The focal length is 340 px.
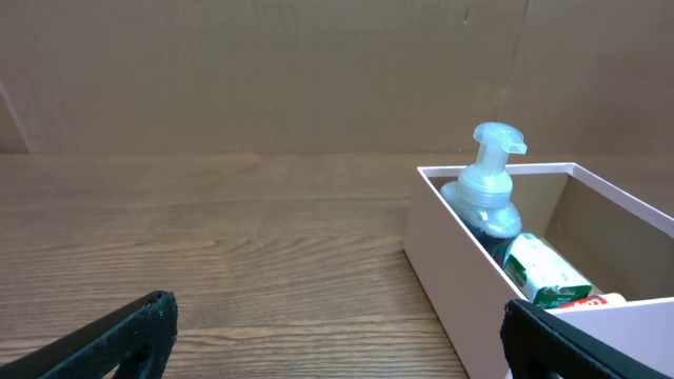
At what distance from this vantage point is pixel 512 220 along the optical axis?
0.268m

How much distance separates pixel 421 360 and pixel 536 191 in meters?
0.223

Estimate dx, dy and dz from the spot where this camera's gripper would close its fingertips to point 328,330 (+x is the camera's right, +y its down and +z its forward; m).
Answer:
(-0.007, 0.085, 0.196)

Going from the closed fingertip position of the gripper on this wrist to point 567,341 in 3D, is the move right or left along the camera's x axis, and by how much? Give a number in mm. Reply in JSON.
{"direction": "right", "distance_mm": 48}

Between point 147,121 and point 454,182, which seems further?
point 147,121

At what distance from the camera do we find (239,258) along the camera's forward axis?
0.364m

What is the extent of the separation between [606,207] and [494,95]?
1.052ft

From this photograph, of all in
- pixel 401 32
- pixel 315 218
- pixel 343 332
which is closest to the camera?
pixel 343 332

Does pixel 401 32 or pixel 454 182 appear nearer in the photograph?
pixel 454 182

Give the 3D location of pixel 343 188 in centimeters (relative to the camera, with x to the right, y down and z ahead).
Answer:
(0.9, -0.3, 50.7)

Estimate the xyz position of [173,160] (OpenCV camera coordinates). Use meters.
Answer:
(-0.273, -0.051, 0.566)

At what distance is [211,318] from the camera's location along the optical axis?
29.6 cm

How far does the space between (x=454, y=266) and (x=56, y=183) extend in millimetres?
541

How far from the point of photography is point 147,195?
0.466 metres

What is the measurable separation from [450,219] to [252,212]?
0.260 meters

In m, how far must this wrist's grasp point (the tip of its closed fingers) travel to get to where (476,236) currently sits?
0.209

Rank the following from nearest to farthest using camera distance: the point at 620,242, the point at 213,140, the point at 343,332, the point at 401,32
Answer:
1. the point at 343,332
2. the point at 620,242
3. the point at 401,32
4. the point at 213,140

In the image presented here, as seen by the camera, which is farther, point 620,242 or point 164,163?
point 164,163

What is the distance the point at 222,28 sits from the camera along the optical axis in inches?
19.37

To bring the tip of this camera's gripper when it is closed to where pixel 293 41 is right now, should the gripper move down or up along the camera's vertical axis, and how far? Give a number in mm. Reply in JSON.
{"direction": "up", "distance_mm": 259}

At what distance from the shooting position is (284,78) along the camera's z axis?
21.25 inches

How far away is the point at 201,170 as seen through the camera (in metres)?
0.540

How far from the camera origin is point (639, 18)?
21.88 inches

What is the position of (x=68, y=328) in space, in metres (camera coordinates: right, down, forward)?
(-0.221, 0.114, 0.279)

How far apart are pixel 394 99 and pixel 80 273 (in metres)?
0.488

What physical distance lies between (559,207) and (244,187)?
1.320 feet

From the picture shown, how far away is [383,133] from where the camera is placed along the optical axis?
2.002 ft
